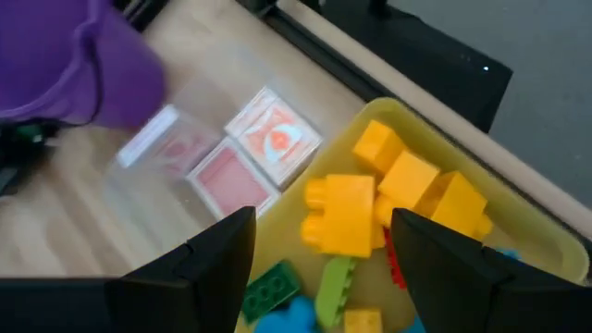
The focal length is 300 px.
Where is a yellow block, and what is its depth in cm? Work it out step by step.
Pixel: (351, 212)
Opposite edges: (335, 254), (343, 173)
Apparent size = √((343 − 335)² + (254 − 173)²) = 81 px
Actual size ≈ 6.4 cm
Distance = focal length × actual size / apparent size = 300 × 6.4 / 81 = 23.7 cm
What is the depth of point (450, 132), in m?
0.281
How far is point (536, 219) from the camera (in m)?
0.206
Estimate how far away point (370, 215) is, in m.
0.231
